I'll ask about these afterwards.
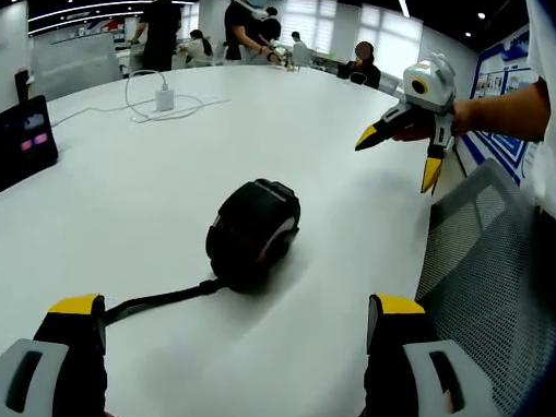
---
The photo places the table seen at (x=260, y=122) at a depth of 50.9 cm.
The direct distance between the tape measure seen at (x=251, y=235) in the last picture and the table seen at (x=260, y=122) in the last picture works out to 41.4 cm.
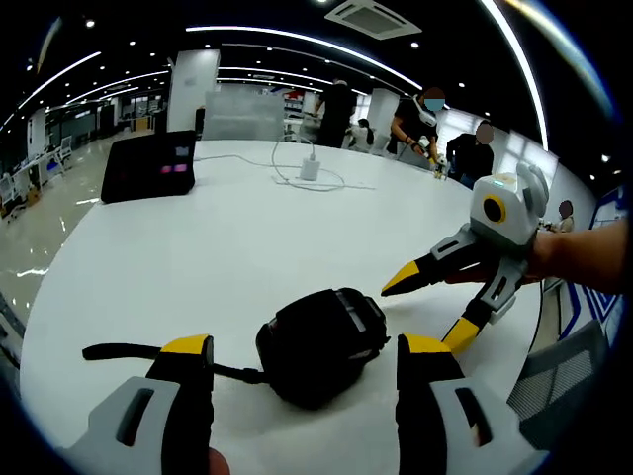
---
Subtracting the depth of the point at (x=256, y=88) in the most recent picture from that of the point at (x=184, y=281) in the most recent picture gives -449.2 cm.
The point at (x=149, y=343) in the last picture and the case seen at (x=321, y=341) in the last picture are 16.4 cm apart.
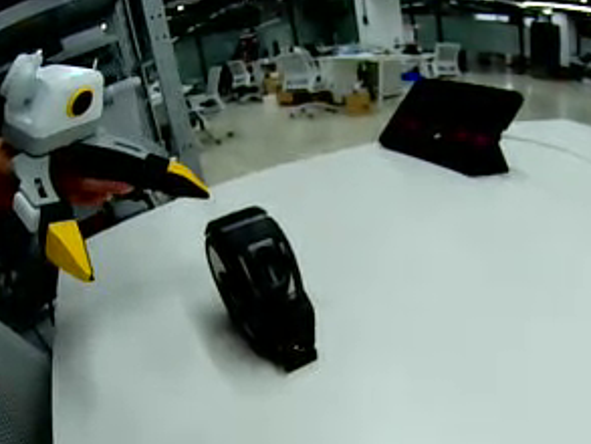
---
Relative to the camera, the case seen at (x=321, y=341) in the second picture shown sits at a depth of 9.8 cm.
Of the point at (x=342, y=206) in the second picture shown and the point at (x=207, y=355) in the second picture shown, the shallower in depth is the point at (x=207, y=355) in the second picture shown.
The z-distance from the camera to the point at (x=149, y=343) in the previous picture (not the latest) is 13.3 cm.
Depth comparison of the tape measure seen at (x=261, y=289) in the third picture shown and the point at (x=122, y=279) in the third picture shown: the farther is the point at (x=122, y=279) in the third picture shown.
